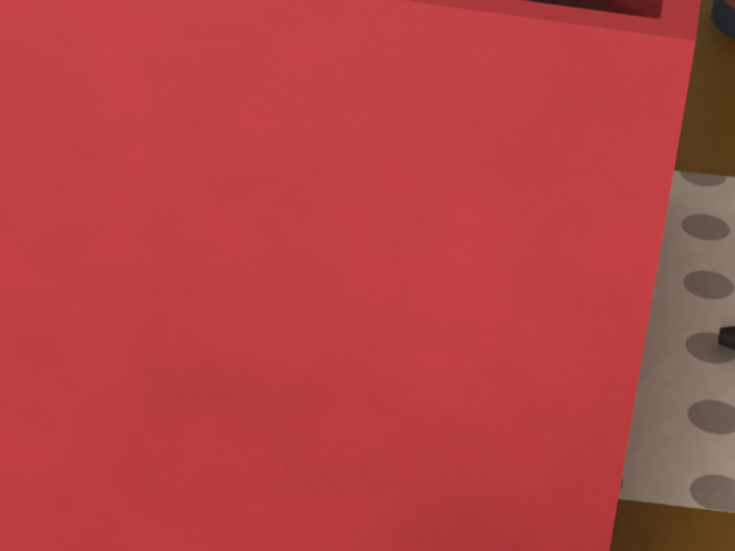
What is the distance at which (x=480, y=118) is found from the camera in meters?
0.447

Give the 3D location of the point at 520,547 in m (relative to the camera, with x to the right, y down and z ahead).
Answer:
(0.040, 0.070, 0.514)

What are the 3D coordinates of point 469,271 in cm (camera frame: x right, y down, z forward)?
(2.4, -0.1, 47.0)

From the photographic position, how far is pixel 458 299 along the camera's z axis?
475 millimetres

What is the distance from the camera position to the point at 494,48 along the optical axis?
43.7 cm

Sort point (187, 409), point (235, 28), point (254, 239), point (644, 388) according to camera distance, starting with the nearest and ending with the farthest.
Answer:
point (235, 28) < point (254, 239) < point (187, 409) < point (644, 388)

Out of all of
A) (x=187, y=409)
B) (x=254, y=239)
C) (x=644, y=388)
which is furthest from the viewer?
(x=644, y=388)

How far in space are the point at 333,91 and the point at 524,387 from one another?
0.296 ft

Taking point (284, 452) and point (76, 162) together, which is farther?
point (284, 452)

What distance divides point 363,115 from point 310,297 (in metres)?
0.053

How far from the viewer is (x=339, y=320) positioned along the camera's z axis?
48.5 cm

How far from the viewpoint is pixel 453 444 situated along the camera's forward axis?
49.9 centimetres

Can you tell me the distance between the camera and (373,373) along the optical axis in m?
0.492

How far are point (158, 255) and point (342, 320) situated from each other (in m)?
0.047

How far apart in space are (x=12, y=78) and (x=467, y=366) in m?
0.129

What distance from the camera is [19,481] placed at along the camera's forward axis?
534 mm

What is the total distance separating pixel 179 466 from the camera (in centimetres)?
52.1

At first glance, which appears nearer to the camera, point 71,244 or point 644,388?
point 71,244

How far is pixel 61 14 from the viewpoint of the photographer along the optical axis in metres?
0.453

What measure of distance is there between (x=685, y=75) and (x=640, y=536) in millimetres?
232

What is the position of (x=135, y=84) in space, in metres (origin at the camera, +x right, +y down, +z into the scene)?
(-0.054, -0.044, 0.459)

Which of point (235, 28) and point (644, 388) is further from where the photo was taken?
point (644, 388)

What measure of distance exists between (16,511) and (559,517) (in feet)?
0.486
